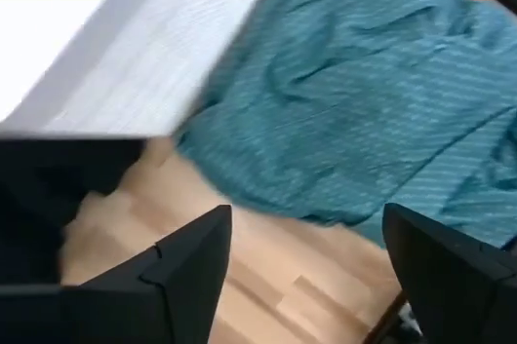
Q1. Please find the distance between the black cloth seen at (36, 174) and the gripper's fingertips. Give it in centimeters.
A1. about 26.9 centimetres

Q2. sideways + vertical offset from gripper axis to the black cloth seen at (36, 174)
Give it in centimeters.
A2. 22.1 centimetres to the left; 4.3 centimetres down

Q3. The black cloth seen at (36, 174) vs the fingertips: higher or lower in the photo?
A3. higher

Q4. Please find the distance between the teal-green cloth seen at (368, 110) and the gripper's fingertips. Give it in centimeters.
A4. about 20.6 centimetres

